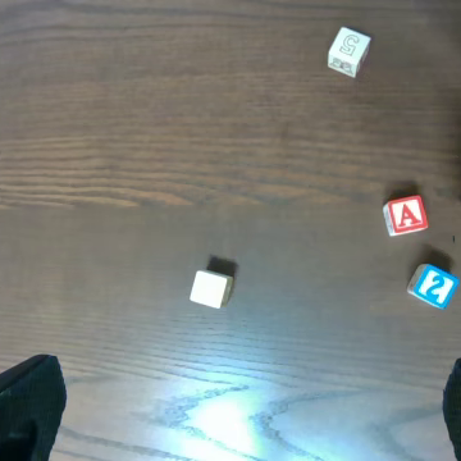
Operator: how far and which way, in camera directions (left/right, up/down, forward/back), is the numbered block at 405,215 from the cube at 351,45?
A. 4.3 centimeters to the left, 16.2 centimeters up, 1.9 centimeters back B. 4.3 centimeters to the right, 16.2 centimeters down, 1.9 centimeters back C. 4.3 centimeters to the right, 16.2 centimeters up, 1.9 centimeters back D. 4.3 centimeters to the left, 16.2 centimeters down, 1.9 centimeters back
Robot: B
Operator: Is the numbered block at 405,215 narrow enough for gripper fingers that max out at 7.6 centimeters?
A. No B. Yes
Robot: B
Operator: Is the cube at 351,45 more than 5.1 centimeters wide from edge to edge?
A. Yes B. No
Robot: B
